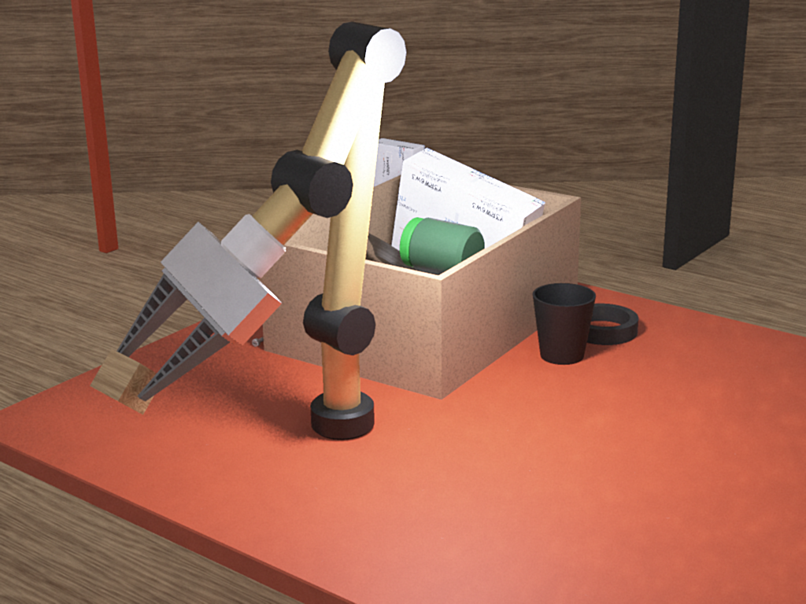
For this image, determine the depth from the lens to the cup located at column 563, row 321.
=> 1.74 m.
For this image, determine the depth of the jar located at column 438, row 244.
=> 1.73 m.
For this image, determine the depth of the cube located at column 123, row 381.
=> 1.35 m.
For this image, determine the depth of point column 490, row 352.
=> 1.77 m.
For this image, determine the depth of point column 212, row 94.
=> 4.59 m.
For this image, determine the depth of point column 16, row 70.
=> 4.53 m.
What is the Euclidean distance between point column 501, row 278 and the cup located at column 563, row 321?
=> 0.10 m.
